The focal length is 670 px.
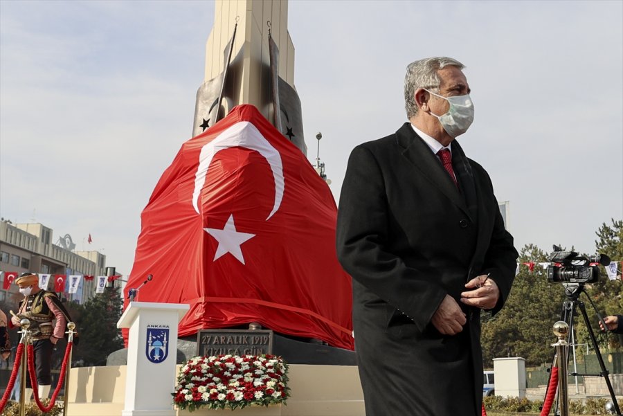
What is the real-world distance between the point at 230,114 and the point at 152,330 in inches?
169

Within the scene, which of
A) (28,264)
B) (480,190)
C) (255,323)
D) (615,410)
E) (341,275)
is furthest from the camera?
(28,264)

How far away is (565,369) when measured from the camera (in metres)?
4.37

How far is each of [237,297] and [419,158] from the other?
268 inches

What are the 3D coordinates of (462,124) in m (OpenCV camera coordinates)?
(0.53, -0.30, 2.38)

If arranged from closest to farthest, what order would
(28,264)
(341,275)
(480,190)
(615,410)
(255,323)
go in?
(480,190)
(615,410)
(255,323)
(341,275)
(28,264)

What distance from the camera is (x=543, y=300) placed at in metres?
37.7

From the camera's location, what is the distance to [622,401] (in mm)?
10211

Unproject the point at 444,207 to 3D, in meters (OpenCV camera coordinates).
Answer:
(0.44, 0.00, 2.24)

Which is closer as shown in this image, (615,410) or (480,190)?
(480,190)

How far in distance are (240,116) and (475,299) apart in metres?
8.26

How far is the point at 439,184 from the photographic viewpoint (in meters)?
2.29

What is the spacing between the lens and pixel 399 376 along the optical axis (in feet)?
6.81

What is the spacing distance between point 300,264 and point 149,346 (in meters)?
3.13

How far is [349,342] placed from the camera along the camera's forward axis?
10133 millimetres

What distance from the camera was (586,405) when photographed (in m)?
11.1

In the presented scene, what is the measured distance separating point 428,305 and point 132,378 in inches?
210

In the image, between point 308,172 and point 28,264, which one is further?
point 28,264

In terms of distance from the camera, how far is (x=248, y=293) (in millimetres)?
8977

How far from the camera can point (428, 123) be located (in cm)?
246

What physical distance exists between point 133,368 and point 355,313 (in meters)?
5.07

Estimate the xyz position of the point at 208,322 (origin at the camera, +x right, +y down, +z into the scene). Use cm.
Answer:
(-131, 146, 858)

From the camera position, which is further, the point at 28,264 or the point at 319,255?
the point at 28,264
